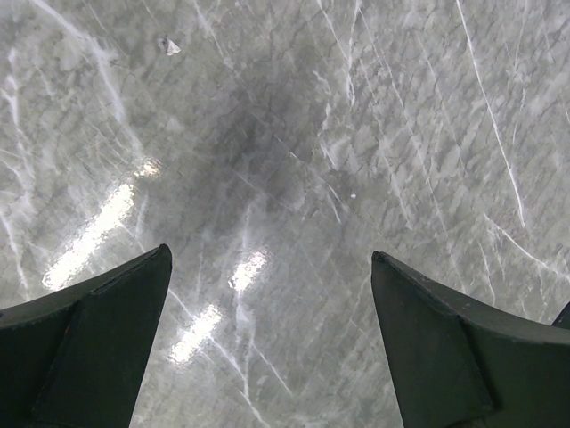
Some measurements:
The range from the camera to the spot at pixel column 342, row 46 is 24.5 cm.
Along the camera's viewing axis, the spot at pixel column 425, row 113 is 27.0 cm out.
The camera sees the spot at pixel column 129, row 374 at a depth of 11.1 cm.
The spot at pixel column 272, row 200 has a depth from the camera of 24.8 cm.
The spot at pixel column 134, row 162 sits 22.1 cm from the camera.
